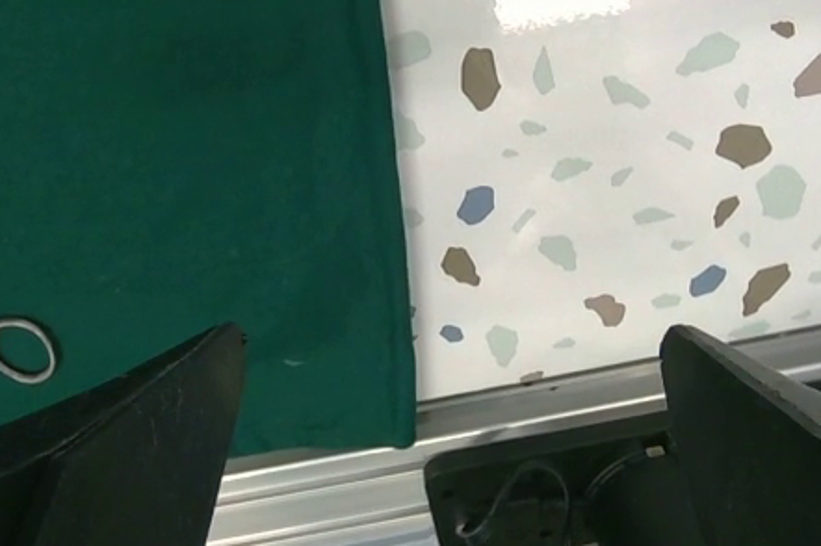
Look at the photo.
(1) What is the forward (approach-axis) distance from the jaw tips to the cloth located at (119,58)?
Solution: 10.0cm
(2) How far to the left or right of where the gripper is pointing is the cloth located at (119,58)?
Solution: 9.9cm left
